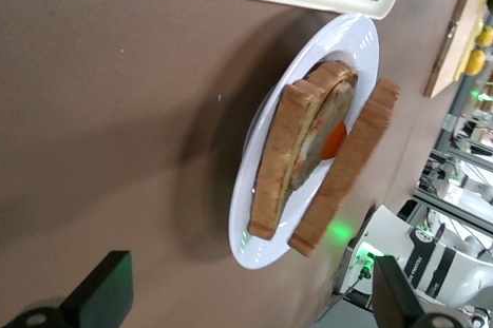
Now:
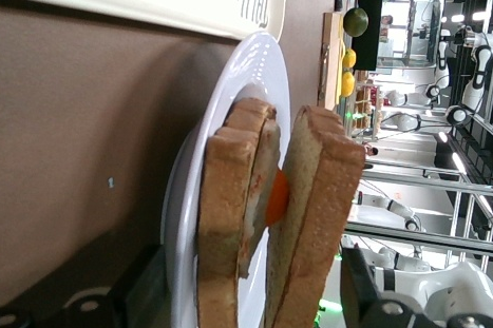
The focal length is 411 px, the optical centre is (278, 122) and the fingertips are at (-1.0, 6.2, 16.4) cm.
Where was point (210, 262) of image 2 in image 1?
[268, 166]
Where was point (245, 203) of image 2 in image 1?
[303, 136]
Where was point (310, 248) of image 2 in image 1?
[335, 178]
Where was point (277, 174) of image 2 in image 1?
[338, 124]
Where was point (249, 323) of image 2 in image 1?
[290, 220]
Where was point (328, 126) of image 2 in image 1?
[382, 97]
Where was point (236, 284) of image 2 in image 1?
[286, 189]
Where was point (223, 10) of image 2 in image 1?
out of view
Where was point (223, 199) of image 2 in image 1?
[285, 128]
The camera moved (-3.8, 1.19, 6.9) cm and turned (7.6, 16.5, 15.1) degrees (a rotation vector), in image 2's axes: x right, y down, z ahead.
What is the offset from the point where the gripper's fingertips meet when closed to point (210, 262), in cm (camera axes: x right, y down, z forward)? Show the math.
Match in image 1: (268, 166)
Lens distortion: small
With the camera's turn undone = (268, 166) rotated by (-7.6, -16.5, -15.1) degrees = (165, 243)
Parallax in x = 165 - 210 = -45 px
Pixels from centre = 165 - 278 = -113 px
Depth = (focal length * move right - pixels from centre * move ahead) / parallax = (411 * (-3.8) - (-113) * 6.9) / (-45) = (-1561.8 - (-779.7)) / (-45) = -782.1 / (-45) = 17.4 cm
Right of the camera = (x - centre x) * depth / focal length = (210 - 278) * 17.4 / 411 = -2.9 cm
Down from the camera = (y - centre y) * depth / focal length = (262 - 122) * 17.4 / 411 = 5.9 cm
From the fingertips = (right, down, depth) - fingertips = (-2.9, 5.9, 17.4) - (-1.0, 6.2, 16.4) = (-1.9, -0.3, 1.0) cm
If I closed now, would that point be between the fingertips? maybe
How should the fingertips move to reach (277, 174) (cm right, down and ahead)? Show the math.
Match in image 1: (338, 124)
Lens distortion: small
With the camera's turn undone = (338, 124) rotated by (-7.6, -16.5, -15.1) degrees = (226, 178)
Parallax in x = 226 - 277 = -51 px
Pixels from centre = 226 - 278 = -52 px
Depth = (focal length * move right - pixels from centre * move ahead) / parallax = (411 * (-3.8) - (-52) * 6.9) / (-51) = (-1561.8 - (-358.8)) / (-51) = -1203 / (-51) = 23.6 cm
Right of the camera = (x - centre x) * depth / focal length = (277 - 278) * 23.6 / 411 = -0.1 cm
Down from the camera = (y - centre y) * depth / focal length = (174 - 122) * 23.6 / 411 = 3.0 cm
From the fingertips = (right, down, depth) - fingertips = (-0.1, 3.0, 23.6) - (-1.0, 6.2, 16.4) = (0.9, -3.2, 7.2) cm
If I closed now, would that point be between the fingertips? no
